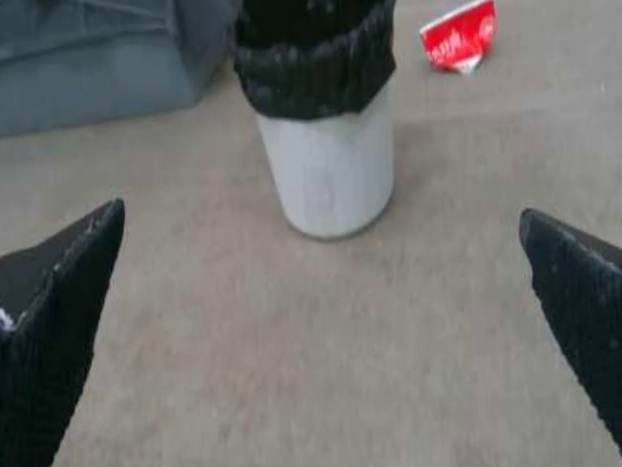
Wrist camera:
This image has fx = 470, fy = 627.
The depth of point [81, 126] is 121.3 cm.
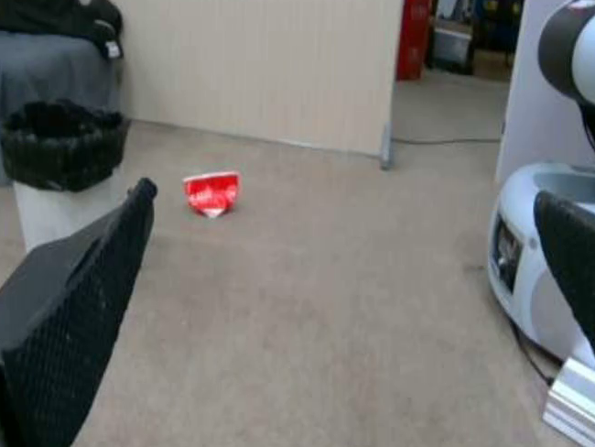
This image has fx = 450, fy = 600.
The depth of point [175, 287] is 98.7 cm.
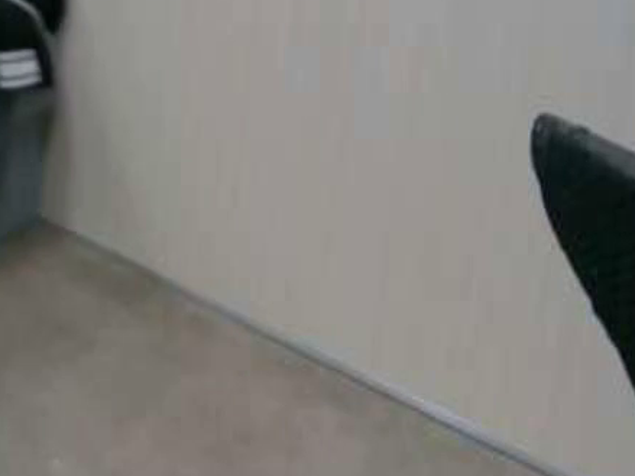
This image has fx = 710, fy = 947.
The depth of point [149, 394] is 93.3 cm.
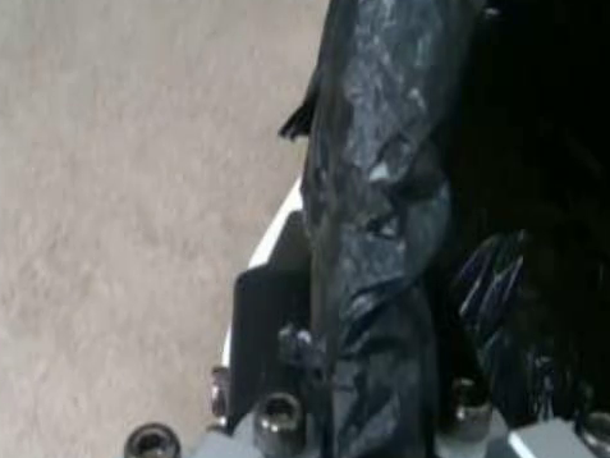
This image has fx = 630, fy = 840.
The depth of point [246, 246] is 45.8 cm.
